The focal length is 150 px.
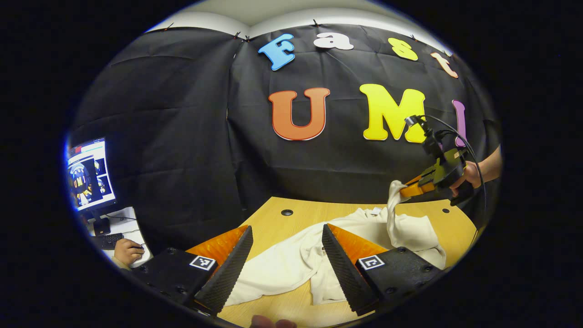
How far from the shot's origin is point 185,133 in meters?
0.588

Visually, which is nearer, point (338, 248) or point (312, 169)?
point (338, 248)

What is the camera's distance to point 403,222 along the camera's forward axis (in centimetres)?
40.2

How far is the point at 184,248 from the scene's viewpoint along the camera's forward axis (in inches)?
24.99

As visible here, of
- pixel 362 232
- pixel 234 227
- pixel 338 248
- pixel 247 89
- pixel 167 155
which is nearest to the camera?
pixel 338 248

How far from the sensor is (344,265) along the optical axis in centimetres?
7.0

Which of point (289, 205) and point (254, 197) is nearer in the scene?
point (289, 205)

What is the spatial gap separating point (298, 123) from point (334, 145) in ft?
0.697

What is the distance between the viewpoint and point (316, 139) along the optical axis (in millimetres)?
669

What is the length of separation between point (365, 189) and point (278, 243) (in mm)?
480

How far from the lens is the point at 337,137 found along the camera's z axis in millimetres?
630

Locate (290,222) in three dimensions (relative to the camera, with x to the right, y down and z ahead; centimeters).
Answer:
(0.0, 24.3, 52.1)

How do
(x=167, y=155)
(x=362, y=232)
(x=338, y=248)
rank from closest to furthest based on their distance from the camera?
1. (x=338, y=248)
2. (x=362, y=232)
3. (x=167, y=155)

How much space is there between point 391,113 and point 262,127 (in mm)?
640

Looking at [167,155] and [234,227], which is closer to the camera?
[167,155]

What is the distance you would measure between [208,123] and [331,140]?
64.3 cm

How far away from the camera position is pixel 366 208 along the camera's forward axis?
58.9 centimetres

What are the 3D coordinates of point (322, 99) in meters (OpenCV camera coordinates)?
(0.156, -0.371, 0.620)

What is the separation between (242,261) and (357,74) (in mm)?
821

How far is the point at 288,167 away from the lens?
2.419ft

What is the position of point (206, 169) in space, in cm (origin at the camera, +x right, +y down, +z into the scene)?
(-45.3, 1.4, 69.6)

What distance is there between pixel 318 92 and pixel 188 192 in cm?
89.6

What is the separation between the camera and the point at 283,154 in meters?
0.733
